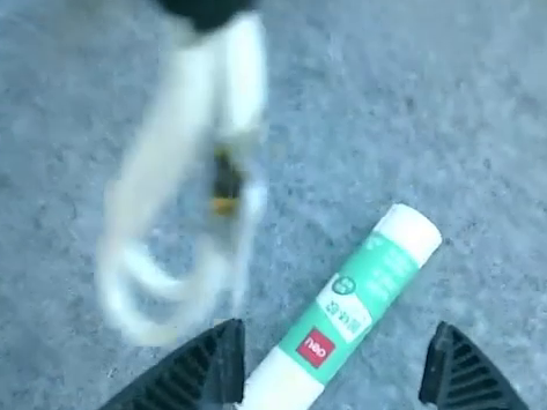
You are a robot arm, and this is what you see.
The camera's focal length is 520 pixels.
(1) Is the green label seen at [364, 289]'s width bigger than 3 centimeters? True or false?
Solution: False.
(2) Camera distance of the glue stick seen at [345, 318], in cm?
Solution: 15.7 centimeters.
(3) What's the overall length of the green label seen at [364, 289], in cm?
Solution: 4.7 centimeters.
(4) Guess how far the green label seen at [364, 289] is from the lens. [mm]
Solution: 159 millimeters.
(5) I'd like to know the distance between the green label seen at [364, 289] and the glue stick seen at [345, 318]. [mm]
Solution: 11 millimeters.
